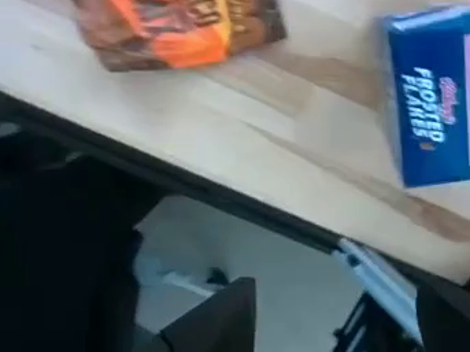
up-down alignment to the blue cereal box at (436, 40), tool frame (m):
0.066 up
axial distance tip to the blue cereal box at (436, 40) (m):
0.181
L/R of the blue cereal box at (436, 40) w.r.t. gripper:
right
